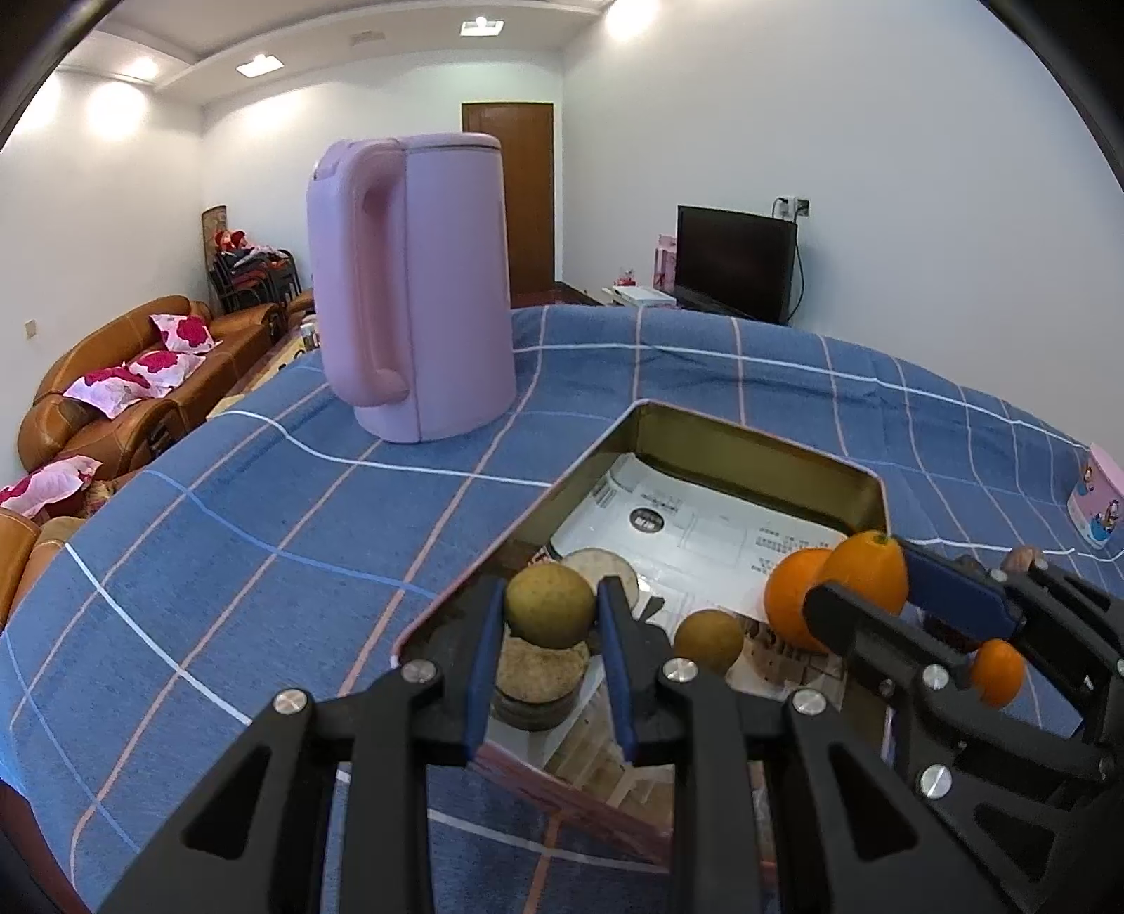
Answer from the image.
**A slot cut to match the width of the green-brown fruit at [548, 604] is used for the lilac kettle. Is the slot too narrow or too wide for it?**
Too narrow

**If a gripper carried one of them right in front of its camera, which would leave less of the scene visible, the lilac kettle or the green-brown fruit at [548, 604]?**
The lilac kettle

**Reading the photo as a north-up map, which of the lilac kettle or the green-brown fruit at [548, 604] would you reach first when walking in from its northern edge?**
The lilac kettle

